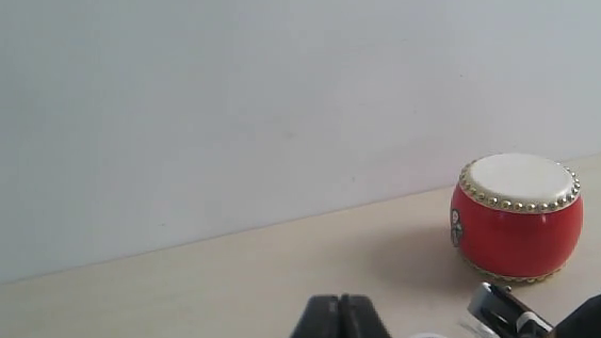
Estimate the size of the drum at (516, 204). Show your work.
Physical size ≈ 14.5 cm
Edge pixels: (516, 154), (516, 280)
Size in pixels = 280 - 154 = 126 px
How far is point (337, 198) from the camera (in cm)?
72.7
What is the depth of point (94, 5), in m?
0.52
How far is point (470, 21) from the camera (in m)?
0.65
